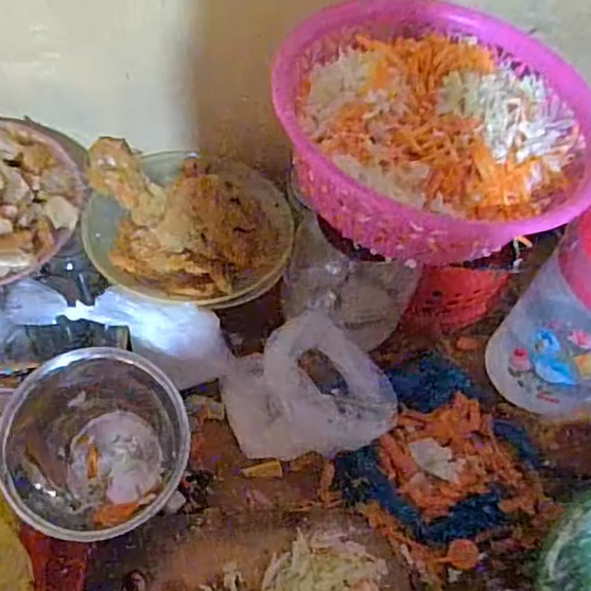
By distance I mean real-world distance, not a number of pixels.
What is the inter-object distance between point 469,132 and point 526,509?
36.7 centimetres

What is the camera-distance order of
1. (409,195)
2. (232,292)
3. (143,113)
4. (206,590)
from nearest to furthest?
1. (409,195)
2. (206,590)
3. (232,292)
4. (143,113)

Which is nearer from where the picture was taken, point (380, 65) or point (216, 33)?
point (380, 65)

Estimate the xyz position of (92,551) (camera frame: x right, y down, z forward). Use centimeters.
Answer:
(-18.9, 23.8, 54.3)

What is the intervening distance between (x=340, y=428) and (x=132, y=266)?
273mm

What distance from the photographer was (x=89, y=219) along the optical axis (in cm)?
67.8

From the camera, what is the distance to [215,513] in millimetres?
599

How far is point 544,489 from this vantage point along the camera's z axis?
648mm

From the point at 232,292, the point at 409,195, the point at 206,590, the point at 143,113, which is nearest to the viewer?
the point at 409,195

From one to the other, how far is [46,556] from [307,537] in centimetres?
24.7

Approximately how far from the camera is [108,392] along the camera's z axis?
639mm

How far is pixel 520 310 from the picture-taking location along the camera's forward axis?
675 millimetres

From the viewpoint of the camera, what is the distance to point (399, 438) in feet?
2.074

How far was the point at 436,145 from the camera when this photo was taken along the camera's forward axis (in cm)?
50.9

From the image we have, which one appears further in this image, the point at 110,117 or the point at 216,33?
the point at 110,117

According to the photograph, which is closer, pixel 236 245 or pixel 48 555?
pixel 48 555

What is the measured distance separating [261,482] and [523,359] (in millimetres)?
289

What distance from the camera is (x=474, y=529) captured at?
2.031ft

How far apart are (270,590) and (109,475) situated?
0.197 metres

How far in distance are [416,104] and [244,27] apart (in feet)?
0.680

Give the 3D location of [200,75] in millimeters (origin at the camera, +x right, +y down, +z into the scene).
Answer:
(-101, -216, 683)

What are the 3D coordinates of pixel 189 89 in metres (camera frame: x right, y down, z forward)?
(-0.114, -0.207, 0.696)

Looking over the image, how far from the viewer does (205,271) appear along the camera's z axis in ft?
2.078
